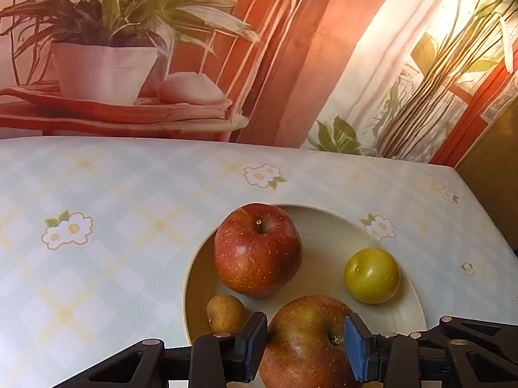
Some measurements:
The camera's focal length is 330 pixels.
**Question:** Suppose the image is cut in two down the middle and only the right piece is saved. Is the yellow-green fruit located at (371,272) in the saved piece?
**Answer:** Yes

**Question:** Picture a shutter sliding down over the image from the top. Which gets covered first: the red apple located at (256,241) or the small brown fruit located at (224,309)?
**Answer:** The red apple

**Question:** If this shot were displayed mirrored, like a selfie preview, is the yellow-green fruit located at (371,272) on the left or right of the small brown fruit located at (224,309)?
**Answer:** Left

